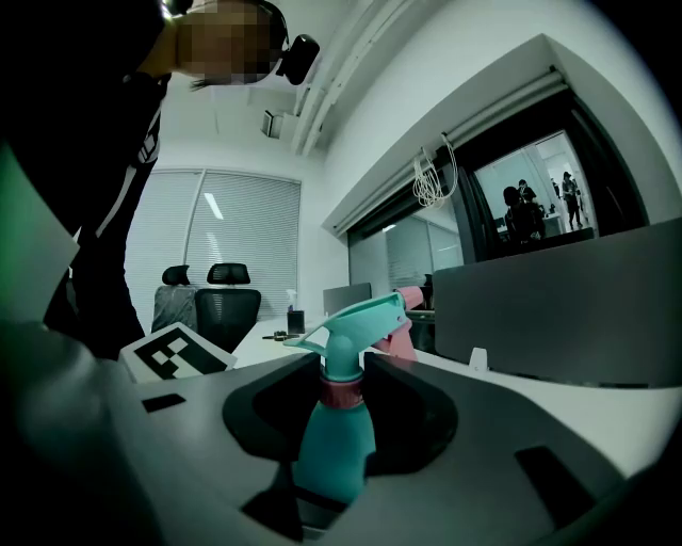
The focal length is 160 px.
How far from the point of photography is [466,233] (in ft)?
2.072

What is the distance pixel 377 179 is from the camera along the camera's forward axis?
1.030 m

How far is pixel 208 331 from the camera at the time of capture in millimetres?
975

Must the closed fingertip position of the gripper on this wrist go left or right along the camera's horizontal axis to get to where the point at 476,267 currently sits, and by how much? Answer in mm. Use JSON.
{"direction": "right", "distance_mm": 313}

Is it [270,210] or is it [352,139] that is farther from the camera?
[270,210]

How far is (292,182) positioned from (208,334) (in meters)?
1.785

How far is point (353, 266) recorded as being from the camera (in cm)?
187.5

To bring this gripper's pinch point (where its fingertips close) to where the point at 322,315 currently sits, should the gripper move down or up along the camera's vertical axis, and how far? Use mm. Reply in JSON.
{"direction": "down", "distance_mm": 373}

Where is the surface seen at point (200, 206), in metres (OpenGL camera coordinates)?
(-1.467, 0.715, -1.281)

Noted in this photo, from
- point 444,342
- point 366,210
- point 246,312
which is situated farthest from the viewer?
point 366,210

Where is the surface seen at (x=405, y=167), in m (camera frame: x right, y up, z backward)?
(0.398, 0.672, -0.864)

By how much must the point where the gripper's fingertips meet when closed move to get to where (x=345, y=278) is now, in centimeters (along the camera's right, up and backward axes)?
(5.1, 0.8, -176.4)

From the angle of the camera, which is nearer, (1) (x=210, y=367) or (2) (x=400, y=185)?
(1) (x=210, y=367)

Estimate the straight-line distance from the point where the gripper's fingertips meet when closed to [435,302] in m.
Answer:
0.402

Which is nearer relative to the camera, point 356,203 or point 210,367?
point 210,367

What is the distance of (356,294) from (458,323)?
0.551 meters

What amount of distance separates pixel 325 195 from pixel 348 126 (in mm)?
785

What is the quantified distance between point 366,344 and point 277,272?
1630mm

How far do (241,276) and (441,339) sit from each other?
1.358 metres

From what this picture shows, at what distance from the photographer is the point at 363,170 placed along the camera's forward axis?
100.7 centimetres

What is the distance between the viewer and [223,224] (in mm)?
1382

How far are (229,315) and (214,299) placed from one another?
171mm

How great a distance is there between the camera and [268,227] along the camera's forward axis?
5.189 ft

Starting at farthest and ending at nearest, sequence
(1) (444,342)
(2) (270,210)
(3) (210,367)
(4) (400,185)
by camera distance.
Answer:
(2) (270,210)
(4) (400,185)
(1) (444,342)
(3) (210,367)

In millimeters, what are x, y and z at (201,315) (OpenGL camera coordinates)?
(-1060, -303, -974)

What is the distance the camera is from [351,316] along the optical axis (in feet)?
0.334

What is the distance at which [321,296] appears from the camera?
1.727m
